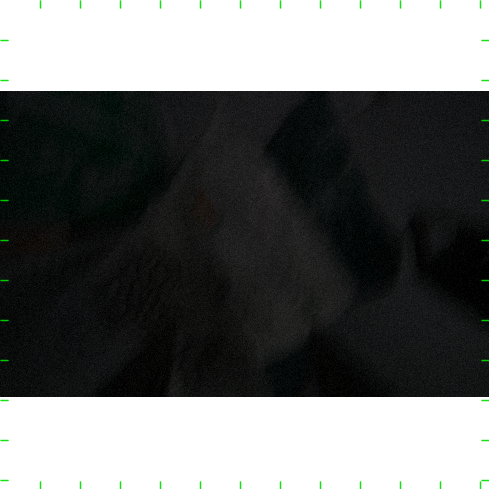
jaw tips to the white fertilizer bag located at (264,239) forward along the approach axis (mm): 60
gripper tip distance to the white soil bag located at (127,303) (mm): 103
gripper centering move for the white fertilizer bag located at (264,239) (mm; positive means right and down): (18, -26)
